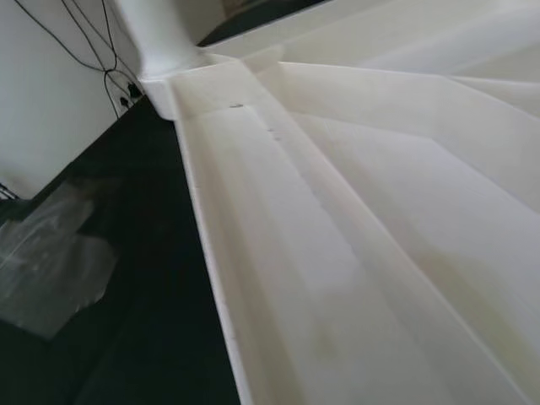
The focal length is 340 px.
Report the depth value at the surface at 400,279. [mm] Depth: 95 mm.
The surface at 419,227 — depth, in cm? Estimated at 10.7 cm.
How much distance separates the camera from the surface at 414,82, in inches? About 5.0 in from the camera.
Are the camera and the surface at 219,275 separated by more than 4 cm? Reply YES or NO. YES
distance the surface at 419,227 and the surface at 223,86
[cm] Approximately 12.8 cm.
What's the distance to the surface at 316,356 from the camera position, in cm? Somewhere near 8.7 cm.
